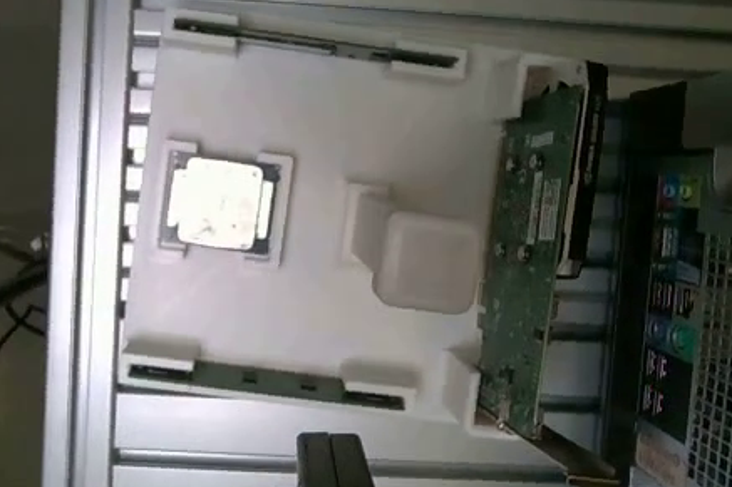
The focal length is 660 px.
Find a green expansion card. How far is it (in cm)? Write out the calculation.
Pixel: (536, 168)
Edges: (503, 422), (546, 93)
Size in pixels = √((546 − 503)² + (422 − 93)²) = 332 px
True size ≈ 14.4 cm
Depth = focal length × true size ÷ size in pixels = 660 × 14.4 ÷ 332 = 28.6 cm
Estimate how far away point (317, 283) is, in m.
0.337
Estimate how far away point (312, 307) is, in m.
0.338
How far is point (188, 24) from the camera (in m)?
0.306
